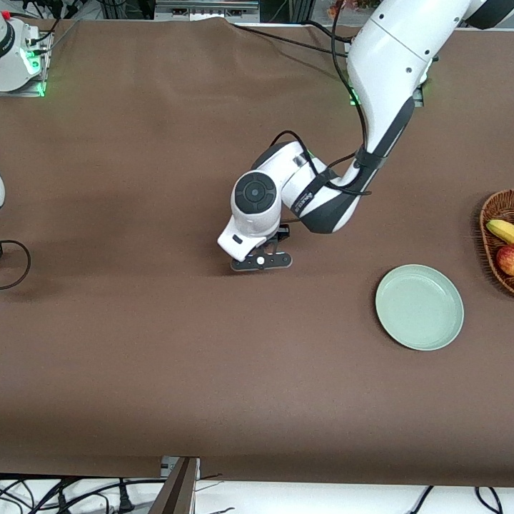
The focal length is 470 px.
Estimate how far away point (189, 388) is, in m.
1.010
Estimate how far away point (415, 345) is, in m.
1.032
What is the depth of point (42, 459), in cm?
96.4
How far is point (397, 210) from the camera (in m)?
1.146
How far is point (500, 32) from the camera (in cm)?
133.1
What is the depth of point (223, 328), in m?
1.055
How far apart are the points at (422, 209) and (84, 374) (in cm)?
89.7
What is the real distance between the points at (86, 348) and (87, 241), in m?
0.256
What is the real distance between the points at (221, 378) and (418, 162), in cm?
74.3
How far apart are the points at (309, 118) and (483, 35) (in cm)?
58.1
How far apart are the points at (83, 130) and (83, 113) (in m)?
0.056
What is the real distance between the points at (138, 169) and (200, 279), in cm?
33.0
